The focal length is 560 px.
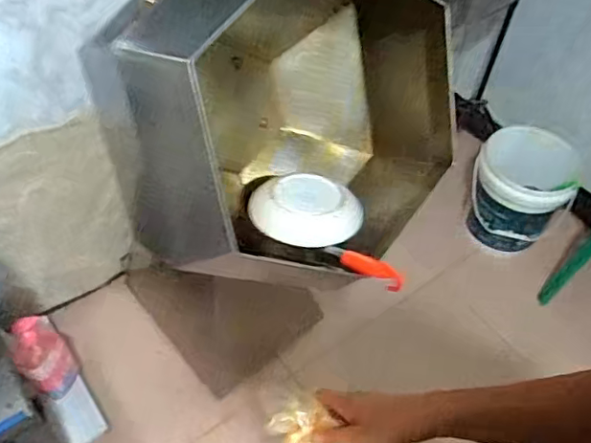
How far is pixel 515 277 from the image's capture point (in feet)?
6.05

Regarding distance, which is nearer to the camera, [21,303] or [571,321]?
[21,303]

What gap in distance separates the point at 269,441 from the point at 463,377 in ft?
2.13

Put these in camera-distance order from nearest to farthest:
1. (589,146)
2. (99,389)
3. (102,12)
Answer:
(102,12) → (99,389) → (589,146)

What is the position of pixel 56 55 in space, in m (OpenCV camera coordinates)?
(-0.512, -0.356, 1.228)

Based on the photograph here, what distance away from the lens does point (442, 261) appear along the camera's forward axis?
1831 mm

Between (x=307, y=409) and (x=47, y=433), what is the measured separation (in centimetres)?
99.7

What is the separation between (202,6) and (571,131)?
3.959 ft

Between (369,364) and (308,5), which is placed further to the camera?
(369,364)

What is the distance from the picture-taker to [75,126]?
4.430ft

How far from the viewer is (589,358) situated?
1771mm

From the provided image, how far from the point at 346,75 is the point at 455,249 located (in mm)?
945

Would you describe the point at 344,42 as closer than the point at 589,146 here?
Yes

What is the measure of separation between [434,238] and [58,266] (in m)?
1.14

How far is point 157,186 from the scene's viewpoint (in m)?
0.88

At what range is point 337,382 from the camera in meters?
1.70

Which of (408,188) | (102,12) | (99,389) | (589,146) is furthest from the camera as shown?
(589,146)

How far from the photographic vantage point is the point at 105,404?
1.45m

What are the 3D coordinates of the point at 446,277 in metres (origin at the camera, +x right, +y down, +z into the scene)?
(0.495, 0.185, 1.829)

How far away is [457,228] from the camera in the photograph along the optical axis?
1866mm

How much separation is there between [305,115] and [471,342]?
1.06 meters

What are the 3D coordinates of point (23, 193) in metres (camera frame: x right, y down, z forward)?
(-0.653, -0.066, 1.375)

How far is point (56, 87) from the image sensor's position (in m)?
1.27
